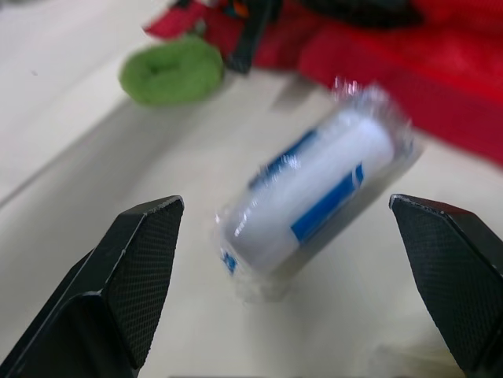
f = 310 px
What's the actual width across the wrapped white-and-blue roll located at (314,198) (inches)? About 1.7 inches across.
